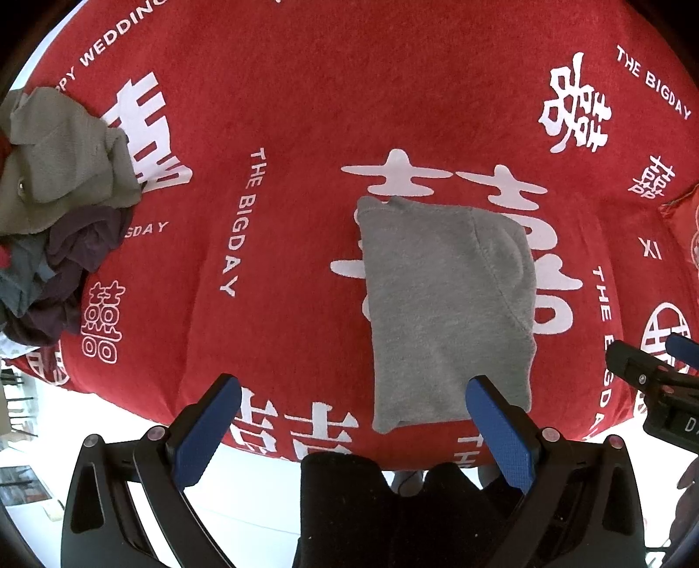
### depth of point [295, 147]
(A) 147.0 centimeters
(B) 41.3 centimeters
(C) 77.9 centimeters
B

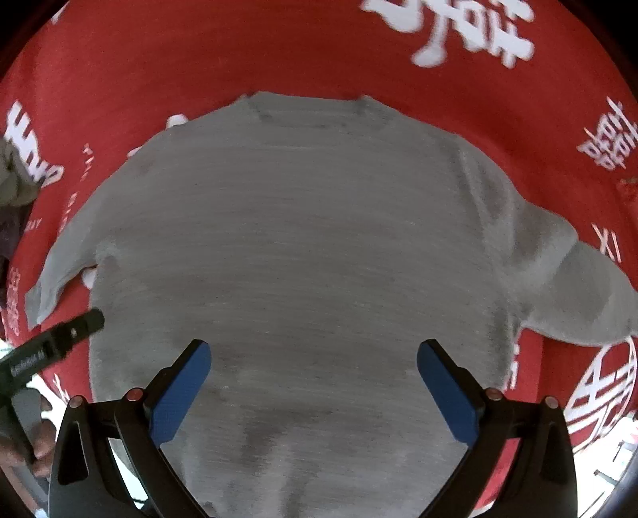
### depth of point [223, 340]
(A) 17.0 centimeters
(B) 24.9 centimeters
A

